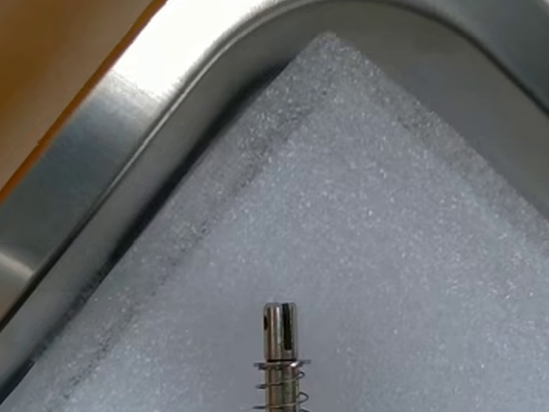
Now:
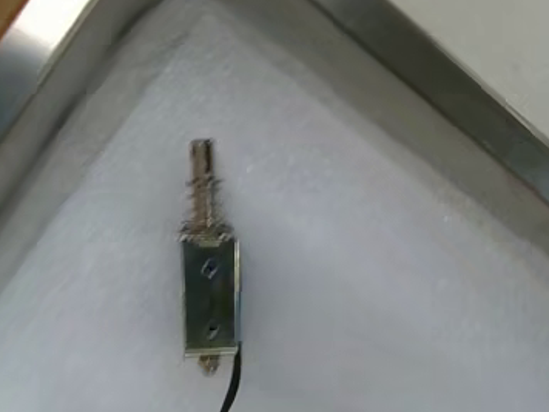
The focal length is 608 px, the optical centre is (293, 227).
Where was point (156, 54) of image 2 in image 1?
[274, 128]
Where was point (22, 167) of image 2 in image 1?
[87, 275]
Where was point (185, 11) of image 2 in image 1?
[318, 73]
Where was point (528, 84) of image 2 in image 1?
out of view
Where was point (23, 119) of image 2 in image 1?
[93, 225]
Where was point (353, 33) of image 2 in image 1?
out of view
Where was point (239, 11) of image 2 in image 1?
[392, 77]
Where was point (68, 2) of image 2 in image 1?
[169, 66]
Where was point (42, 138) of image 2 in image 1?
[116, 238]
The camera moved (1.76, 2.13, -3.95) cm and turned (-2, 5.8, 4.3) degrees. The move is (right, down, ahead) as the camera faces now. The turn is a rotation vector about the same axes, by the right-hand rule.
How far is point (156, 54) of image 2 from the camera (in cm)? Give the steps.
In image 1: (274, 128)
Lens distortion: small
Without the rotation = (274, 128) rotated by (2, -5.8, -4.3) degrees = (203, 109)
Parallax in y = 109 − 54 = 55 px
Pixels from centre = 109 − 227 = -118 px
Depth = (focal length × move down − pixels from centre × move ahead) / parallax = (608 × 2.13 − (-118) × (-3.95)) / 55 = (1295.04 − 466.1) / 55 = 828.94 / 55 = 15.1 cm
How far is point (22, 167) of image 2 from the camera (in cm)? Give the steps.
In image 1: (87, 275)
Lens distortion: small
Without the rotation = (87, 275) rotated by (2, -5.8, -4.3) degrees = (20, 273)
Parallax in y = 273 − 167 = 106 px
Pixels from centre = 273 − 227 = 46 px
Depth = (focal length × move down − pixels from centre × move ahead) / parallax = (608 × 2.13 − 46 × (-3.95)) / 106 = (1295.04 − (-181.7)) / 106 = 1476.74 / 106 = 13.9 cm
